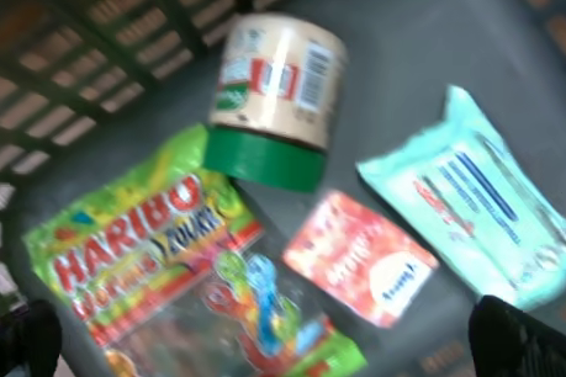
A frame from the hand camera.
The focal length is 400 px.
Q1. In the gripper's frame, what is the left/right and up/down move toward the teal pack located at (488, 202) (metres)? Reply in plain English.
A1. In gripper coordinates, pointing the fingers straight at the teal pack located at (488, 202) calls for a shift of 0.124 metres to the right and 0.038 metres down.

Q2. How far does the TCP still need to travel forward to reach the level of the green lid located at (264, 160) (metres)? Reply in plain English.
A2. Along the gripper's pointing direction, the green lid located at (264, 160) lies ahead of the fingertips by 0.107 metres.

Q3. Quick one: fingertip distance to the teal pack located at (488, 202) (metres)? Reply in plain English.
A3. Measured from the fingertips, the teal pack located at (488, 202) is 0.179 metres away.

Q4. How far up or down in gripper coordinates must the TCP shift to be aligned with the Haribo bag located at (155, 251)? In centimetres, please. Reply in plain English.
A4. The TCP, moving up or down in the gripper's frame to center on the Haribo bag located at (155, 251), needs to go 7.1 centimetres down.

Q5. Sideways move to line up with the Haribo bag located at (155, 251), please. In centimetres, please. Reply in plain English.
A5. The sideways correction needed to align the end effector with the Haribo bag located at (155, 251) is 6.6 centimetres to the left.

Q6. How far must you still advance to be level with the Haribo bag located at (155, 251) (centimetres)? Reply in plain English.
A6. In the gripper's forward direction, the gap from the tips to the Haribo bag located at (155, 251) measures 12.2 centimetres.

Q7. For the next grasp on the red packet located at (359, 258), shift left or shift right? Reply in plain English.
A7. To bring the tool in line with the red packet located at (359, 258), nudge it right.

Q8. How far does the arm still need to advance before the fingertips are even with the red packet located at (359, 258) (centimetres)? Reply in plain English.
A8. In the gripper's forward direction, the gap from the tips to the red packet located at (359, 258) measures 11.6 centimetres.

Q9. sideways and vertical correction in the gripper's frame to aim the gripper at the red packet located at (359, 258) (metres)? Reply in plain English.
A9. The in-plane displacement from the gripper axis to the red packet located at (359, 258) amounts to 0.053 metres to the right and 0.071 metres down.

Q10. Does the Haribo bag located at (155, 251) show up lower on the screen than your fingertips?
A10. No.

